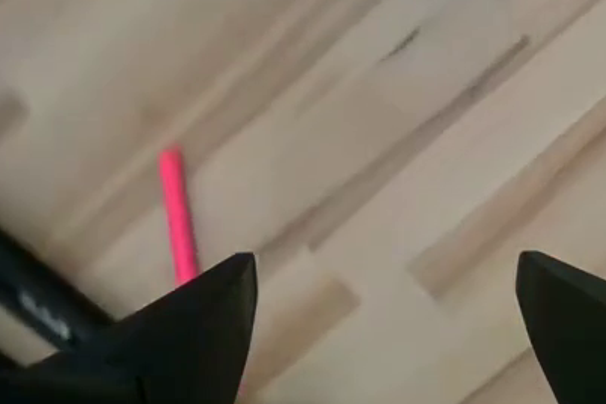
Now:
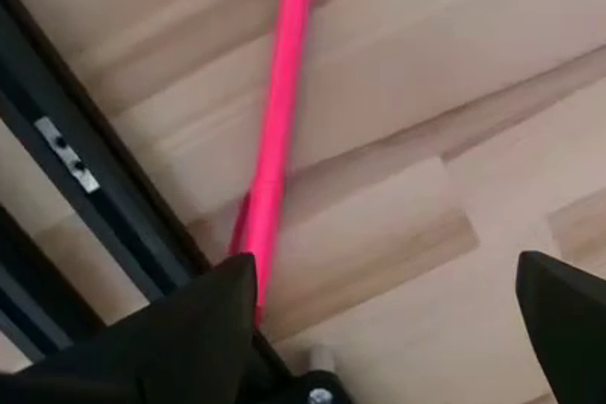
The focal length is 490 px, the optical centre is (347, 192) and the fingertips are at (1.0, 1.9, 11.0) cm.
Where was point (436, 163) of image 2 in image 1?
[307, 252]
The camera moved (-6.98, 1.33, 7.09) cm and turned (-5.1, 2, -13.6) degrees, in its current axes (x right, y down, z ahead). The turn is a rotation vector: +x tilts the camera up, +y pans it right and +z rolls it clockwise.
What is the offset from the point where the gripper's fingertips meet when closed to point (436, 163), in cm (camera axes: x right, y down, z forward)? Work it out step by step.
Same point in image 1: (307, 252)
Lens distortion: small
Without the rotation = (307, 252) rotated by (5.1, -2, 13.6) degrees = (282, 196)
Parallax in x = 282 - 436 = -154 px
Pixels from centre = 282 - 347 = -65 px
Depth = (focal length × move right - pixels from centre × move ahead) / parallax = (490 × (-6.98) - (-65) × 7.09) / (-154) = (-3420.2 - (-460.85)) / (-154) = -2959.35 / (-154) = 19.2 cm
Right of the camera = (x - centre x) × depth / focal length = (436 - 347) × 19.2 / 490 = 3.5 cm
Down from the camera = (y - centre y) × depth / focal length = (163 - 192) × 19.2 / 490 = -1.1 cm
From the fingertips = (right, down, depth) - fingertips = (3.5, -1.1, 19.2) - (1.0, 1.9, 11.0) = (2.5, -3.0, 8.2) cm
Between the fingers? no
